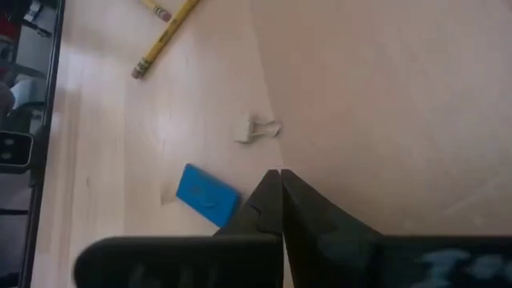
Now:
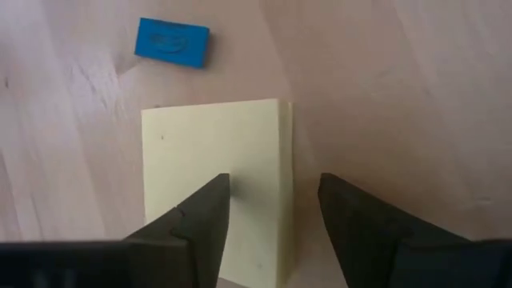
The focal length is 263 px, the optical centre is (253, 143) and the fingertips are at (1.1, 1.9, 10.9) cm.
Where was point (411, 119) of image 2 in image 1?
out of view
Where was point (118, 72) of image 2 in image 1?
[162, 201]
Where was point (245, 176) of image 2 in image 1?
out of view
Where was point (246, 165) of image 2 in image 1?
out of view
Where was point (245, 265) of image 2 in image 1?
out of view
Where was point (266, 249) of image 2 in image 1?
out of view
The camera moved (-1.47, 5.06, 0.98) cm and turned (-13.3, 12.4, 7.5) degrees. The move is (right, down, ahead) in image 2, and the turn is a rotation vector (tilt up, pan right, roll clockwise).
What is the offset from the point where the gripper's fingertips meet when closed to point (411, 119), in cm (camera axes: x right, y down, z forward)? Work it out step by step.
In image 1: out of view, so can't triangulate
Estimated depth ~ 9.2 cm
Right of the camera = (x - centre x) * depth / focal length = (411 - 253) * 9.2 / 263 = 5.5 cm
Down from the camera = (y - centre y) * depth / focal length = (119 - 143) * 9.2 / 263 = -0.8 cm
Offset = (right, down, depth) - fingertips = (5.5, -0.8, 9.2) - (1.1, 1.9, 10.9) = (4.4, -2.7, -1.7) cm
Between the fingers? no
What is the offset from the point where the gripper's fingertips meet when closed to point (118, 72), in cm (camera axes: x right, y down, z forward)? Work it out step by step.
In image 1: (162, 201)
Lens distortion: small
Without the rotation = (162, 201) rotated by (13.3, -12.4, -7.5) degrees = (101, 158)
Disparity in y = 158 - 72 = 86 px
Pixels from centre = 158 - 143 = 15 px
Depth = (focal length * move down - pixels from centre * move ahead) / disparity = (263 * 5.06 - 15 * 0.98) / 86 = (1330.78 - 14.7) / 86 = 1316.08 / 86 = 15.3 cm
Right of the camera ~ -8.0 cm
Down from the camera ~ -4.2 cm
Offset = (right, down, depth) - fingertips = (-8.0, -4.2, 15.3) - (1.1, 1.9, 10.9) = (-9.1, -6.1, 4.4) cm
Between the fingers? no
